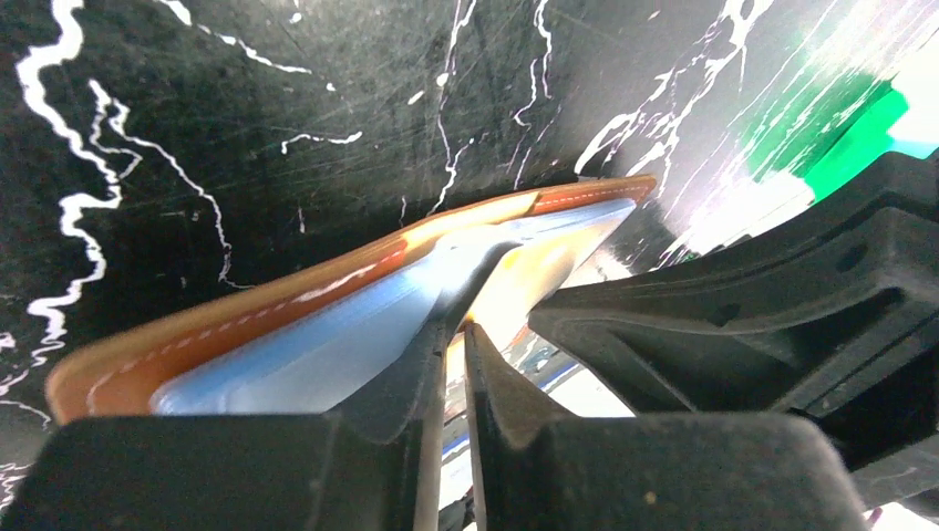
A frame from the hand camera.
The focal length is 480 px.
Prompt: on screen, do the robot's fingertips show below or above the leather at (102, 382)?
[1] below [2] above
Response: [2]

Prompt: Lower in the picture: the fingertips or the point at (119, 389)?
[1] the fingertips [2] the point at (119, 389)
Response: [2]

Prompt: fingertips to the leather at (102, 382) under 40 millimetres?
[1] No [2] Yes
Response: [1]

